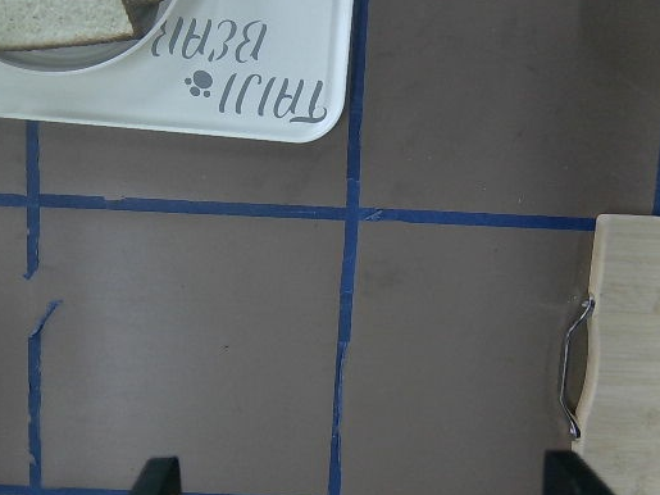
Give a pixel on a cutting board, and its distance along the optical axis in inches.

(656,354), 18.2 inches

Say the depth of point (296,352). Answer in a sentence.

Seen from the camera, point (296,352) lies at a depth of 18.5 inches.

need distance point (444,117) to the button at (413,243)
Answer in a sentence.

This image doesn't seem to have a button in it.

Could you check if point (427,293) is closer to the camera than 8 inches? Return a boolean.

false

